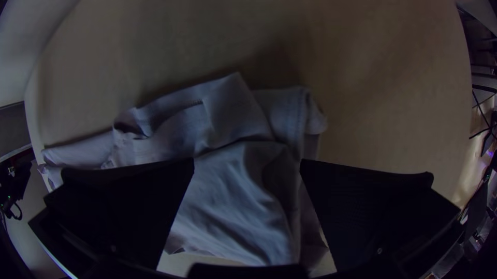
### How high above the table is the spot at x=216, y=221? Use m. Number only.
0.045

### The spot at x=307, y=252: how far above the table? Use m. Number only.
0.029

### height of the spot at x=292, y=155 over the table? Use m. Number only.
0.038

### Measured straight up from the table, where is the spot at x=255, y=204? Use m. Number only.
0.051

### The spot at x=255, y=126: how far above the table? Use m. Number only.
0.036

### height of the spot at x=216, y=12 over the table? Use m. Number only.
0.000

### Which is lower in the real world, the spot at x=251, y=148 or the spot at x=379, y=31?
spot at x=379, y=31

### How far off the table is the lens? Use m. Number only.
0.134

